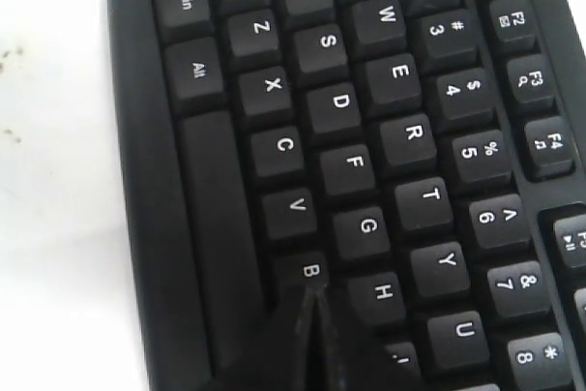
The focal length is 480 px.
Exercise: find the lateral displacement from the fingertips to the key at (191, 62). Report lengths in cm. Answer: left by 3.7 cm
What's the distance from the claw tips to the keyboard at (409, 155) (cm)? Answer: 6.0 cm
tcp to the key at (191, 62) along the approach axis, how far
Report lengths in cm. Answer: 5.3 cm
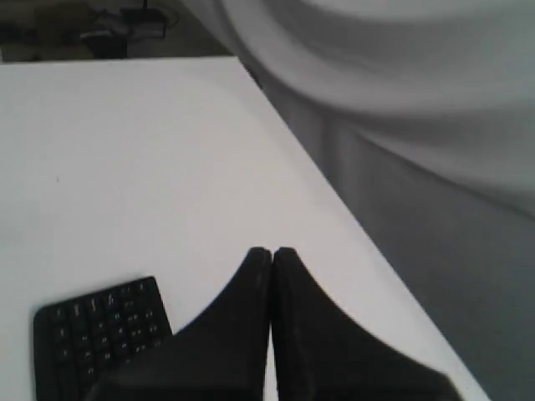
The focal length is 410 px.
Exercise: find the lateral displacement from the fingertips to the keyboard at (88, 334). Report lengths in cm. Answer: left by 20.7 cm
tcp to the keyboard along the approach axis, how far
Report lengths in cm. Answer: 29.6 cm
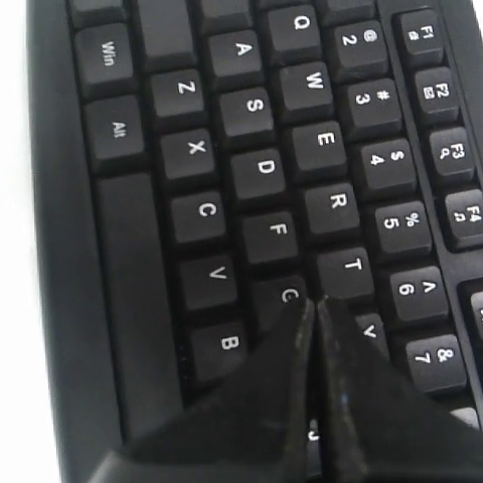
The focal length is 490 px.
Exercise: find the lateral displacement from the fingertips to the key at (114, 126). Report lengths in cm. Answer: left by 5.8 cm
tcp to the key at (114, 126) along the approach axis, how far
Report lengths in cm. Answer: 4.7 cm
